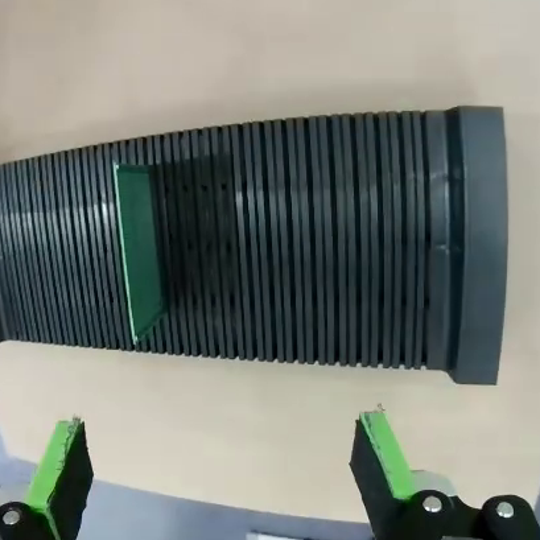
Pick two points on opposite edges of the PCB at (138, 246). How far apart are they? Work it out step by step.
Actual size: about 12.6 cm
Edges: (130, 165), (148, 333)
Size in the image = sqrt((148 - 130)^2 + (333 - 165)^2) = 169 px
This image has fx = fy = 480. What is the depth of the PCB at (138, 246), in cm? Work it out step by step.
Depth = focal length * actual size / size in the image = 480 * 12.6 / 169 = 35.8 cm
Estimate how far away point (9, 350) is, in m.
0.499
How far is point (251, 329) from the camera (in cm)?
36.5
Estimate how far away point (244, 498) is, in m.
0.429
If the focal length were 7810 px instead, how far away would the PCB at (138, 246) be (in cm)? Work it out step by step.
Depth = focal length * actual size / size in the image = 7810 * 12.6 / 169 = 582.3 cm
